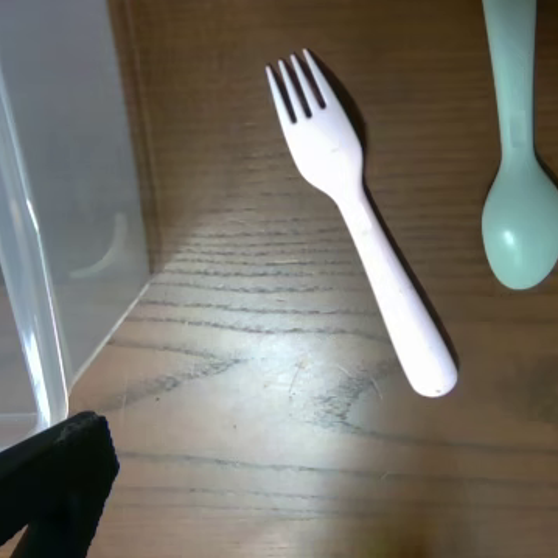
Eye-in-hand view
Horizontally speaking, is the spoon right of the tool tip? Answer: yes
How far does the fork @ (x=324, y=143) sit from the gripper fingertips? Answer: It measures 12.7 centimeters.
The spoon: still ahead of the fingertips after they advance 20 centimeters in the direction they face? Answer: no
